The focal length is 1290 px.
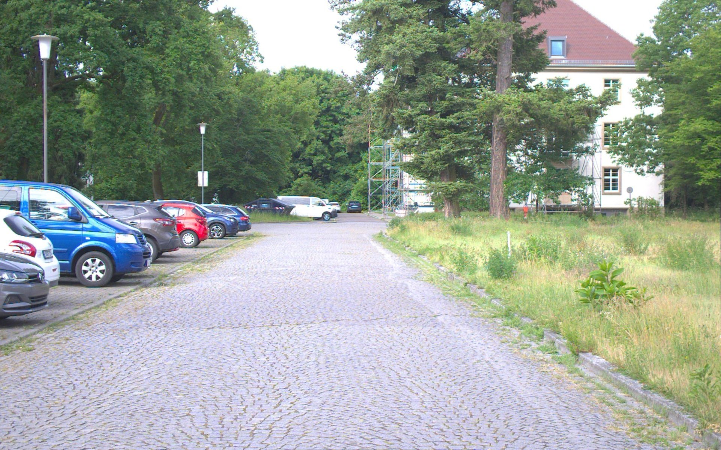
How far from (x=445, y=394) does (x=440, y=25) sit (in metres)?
56.8

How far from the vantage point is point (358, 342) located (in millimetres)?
13914

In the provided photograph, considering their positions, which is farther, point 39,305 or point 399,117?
point 399,117

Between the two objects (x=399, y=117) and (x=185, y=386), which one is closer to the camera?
(x=185, y=386)

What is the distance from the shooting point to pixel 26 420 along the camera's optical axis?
9.01 meters

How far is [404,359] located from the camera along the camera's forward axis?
12459mm

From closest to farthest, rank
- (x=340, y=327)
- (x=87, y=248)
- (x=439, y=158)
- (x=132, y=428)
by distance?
1. (x=132, y=428)
2. (x=340, y=327)
3. (x=87, y=248)
4. (x=439, y=158)

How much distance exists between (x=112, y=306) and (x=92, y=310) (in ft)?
3.70

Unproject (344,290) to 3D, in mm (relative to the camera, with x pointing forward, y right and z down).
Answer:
(21653, -227, 1180)

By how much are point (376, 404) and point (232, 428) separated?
142 cm

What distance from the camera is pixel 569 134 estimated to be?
63587 mm

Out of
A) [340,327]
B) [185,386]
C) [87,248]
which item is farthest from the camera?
[87,248]

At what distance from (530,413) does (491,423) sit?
56 cm

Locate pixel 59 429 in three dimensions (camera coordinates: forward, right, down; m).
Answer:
(8.74, -2.03, 1.41)

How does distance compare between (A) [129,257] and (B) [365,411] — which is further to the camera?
(A) [129,257]

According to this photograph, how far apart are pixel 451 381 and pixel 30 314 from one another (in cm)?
684

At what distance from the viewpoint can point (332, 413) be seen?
29.9 feet

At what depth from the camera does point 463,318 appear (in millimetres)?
17386

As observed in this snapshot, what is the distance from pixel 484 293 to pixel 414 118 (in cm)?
4318

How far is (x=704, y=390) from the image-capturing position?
9412 mm

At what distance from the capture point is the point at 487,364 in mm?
12318

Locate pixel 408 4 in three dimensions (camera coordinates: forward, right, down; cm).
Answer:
(6474, 251, -1079)

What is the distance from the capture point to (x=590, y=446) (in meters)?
8.15
